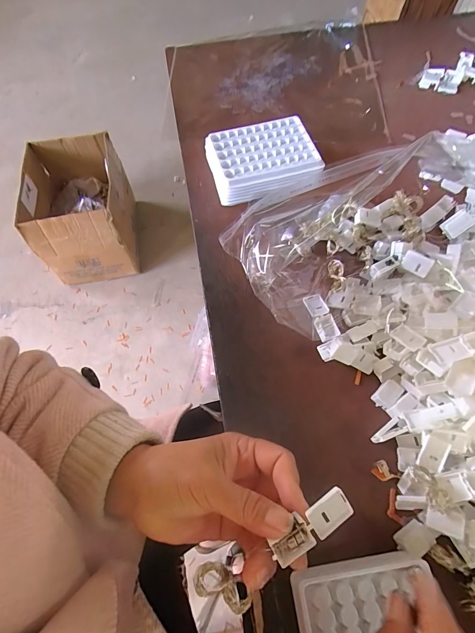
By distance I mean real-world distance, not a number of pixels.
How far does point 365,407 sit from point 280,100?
0.468m

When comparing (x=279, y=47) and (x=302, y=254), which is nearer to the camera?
(x=302, y=254)

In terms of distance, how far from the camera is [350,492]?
28.7cm

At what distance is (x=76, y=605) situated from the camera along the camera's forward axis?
0.657ft

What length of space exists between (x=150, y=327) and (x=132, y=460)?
93.3cm

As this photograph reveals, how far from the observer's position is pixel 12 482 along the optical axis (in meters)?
0.198

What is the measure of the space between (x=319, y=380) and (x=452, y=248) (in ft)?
0.650

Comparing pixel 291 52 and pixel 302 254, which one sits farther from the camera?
pixel 291 52

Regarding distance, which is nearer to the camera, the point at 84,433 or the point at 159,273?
the point at 84,433

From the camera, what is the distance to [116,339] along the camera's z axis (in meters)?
1.113

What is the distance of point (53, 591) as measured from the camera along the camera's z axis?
0.201 metres

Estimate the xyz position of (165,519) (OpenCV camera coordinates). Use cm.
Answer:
(-4.8, 13.6, 22.1)

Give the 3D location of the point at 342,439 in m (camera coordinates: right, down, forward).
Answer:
(0.095, 0.112, 0.301)

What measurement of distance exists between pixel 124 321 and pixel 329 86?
91.1cm

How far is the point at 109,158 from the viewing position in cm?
114.3

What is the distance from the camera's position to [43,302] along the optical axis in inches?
46.52

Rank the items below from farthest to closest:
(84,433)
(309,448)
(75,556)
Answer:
(309,448)
(84,433)
(75,556)

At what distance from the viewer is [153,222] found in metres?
1.397

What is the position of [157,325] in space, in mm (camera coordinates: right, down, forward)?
(-279, 31, 1145)

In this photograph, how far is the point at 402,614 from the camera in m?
0.183

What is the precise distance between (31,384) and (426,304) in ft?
1.216

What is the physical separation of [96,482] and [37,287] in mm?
1196

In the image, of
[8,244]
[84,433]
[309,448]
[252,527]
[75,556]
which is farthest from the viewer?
[8,244]
